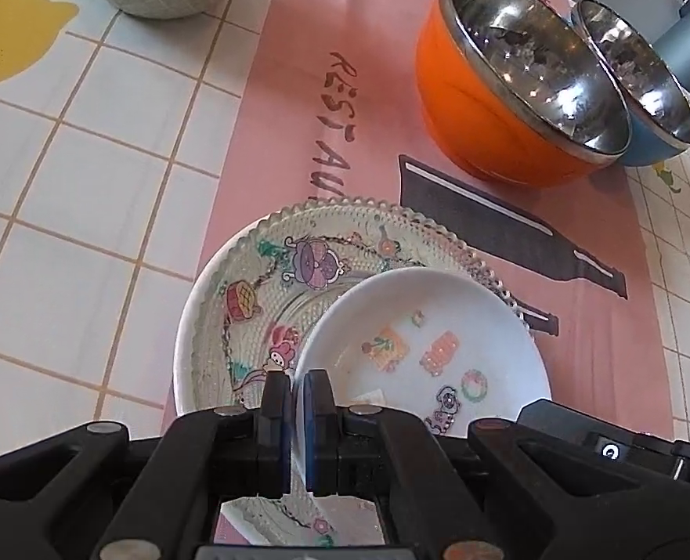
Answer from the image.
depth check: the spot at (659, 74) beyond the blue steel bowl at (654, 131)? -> Yes.
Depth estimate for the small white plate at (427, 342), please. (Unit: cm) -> About 19.7 centimeters.
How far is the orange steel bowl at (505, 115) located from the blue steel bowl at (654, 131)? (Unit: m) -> About 0.141 meters.
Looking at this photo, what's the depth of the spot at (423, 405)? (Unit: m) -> About 0.192 meters.
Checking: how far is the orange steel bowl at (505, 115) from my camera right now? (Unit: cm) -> About 24.3 centimeters.
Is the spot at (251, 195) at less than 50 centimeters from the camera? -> Yes.
